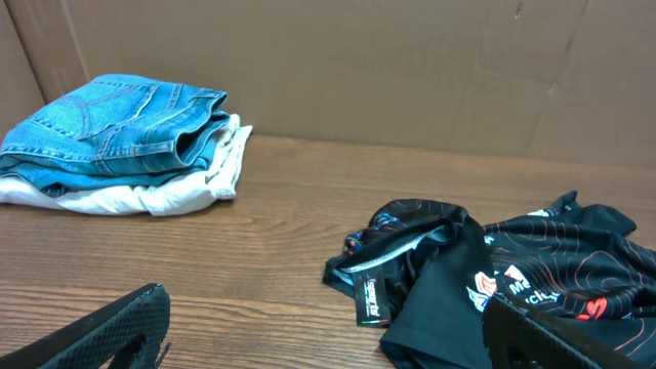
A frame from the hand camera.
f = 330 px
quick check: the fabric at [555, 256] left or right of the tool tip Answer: right
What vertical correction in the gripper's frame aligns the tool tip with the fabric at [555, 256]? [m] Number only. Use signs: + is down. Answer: 0.148
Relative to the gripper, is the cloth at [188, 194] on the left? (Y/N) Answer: Y.
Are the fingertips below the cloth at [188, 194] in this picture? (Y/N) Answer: Y.
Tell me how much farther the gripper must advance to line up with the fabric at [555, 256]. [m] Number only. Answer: 0.209
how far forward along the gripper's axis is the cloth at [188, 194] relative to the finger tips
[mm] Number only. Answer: 262
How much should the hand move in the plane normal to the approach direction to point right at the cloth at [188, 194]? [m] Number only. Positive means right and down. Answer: [-0.160, 0.102]
